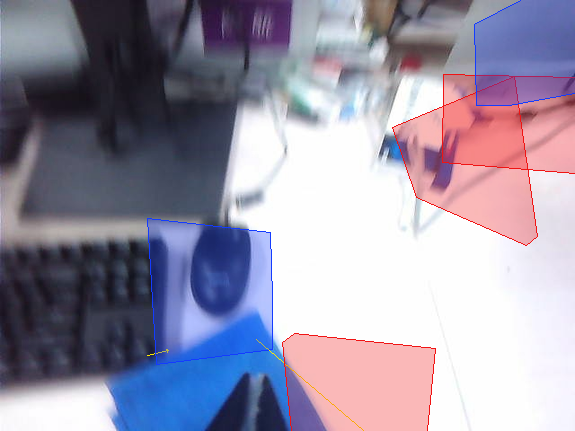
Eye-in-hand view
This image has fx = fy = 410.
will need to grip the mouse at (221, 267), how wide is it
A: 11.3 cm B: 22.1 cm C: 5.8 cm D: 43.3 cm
C
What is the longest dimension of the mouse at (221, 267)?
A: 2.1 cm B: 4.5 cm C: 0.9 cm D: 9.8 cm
D
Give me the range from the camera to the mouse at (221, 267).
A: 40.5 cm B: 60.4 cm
A
